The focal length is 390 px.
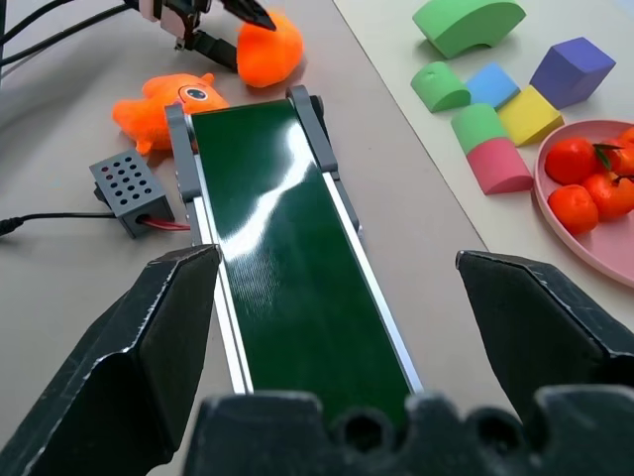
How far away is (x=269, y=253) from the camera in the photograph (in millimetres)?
235

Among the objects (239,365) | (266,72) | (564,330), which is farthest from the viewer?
(266,72)

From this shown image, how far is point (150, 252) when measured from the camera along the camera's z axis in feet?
0.983

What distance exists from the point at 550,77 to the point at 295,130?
306mm

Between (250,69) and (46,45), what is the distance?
227mm

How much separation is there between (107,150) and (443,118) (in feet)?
1.076

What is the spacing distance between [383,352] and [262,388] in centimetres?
6.5

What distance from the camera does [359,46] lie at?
46.7 cm

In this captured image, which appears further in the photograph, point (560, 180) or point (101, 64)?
point (101, 64)

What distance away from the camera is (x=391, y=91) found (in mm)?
425

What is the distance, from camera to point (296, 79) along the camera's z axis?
42.2cm

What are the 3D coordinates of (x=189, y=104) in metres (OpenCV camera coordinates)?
(-0.101, -0.109, 0.325)

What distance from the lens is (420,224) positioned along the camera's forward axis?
1.093ft

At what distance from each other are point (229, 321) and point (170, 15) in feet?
1.018

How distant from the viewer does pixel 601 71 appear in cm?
40.0

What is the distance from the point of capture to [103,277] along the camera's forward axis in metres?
0.286

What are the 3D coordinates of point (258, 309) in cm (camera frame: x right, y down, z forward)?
(-2.9, 4.0, 21.4)

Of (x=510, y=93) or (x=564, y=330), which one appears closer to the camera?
(x=564, y=330)

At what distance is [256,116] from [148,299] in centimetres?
25.6

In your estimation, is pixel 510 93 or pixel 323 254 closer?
pixel 323 254

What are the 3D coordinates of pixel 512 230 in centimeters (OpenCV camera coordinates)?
(17.2, -0.4, 33.4)

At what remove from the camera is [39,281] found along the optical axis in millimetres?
281

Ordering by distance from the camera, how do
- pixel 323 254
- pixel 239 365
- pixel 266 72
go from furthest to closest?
pixel 266 72, pixel 323 254, pixel 239 365
